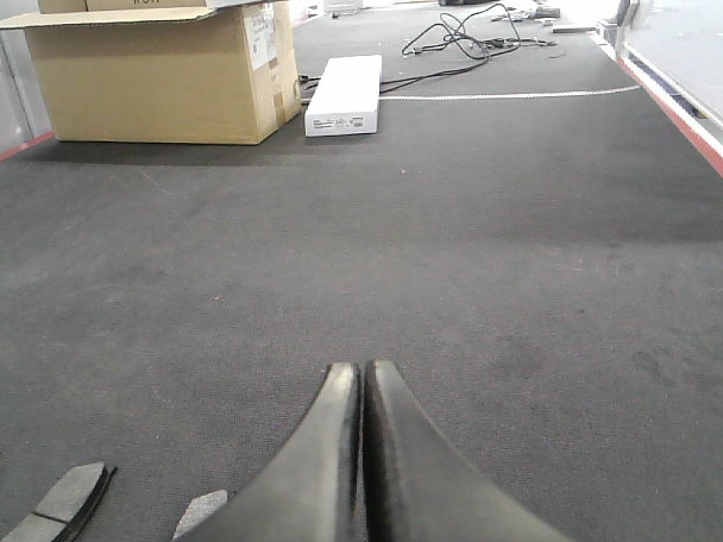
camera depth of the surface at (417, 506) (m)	0.074
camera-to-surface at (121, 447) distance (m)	0.459
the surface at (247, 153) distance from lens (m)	1.071
